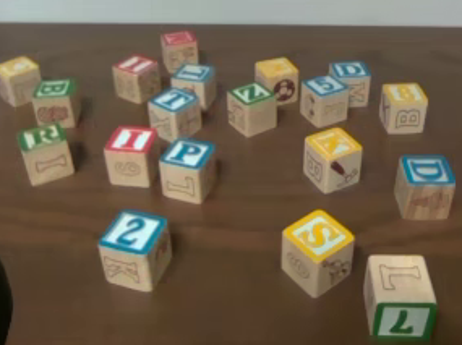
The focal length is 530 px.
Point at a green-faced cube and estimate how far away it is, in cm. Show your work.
Position in the image: (397, 285)
Edges: (400, 256), (400, 340)
Apparent size = 340 - 256 = 84 px
Real size: about 4.1 cm
Depth = focal length * real size / apparent size = 530 * 4.1 / 84 = 25.9 cm
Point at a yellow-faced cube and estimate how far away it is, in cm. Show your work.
Position in the image: (315, 238)
Edges: (291, 225), (344, 278)
Apparent size = sqrt((344 - 291)^2 + (278 - 225)^2) = 75 px
Real size: about 4.1 cm
Depth = focal length * real size / apparent size = 530 * 4.1 / 75 = 29.0 cm
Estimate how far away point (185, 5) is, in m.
0.61
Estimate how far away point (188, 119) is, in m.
0.41
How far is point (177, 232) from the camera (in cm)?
33.0
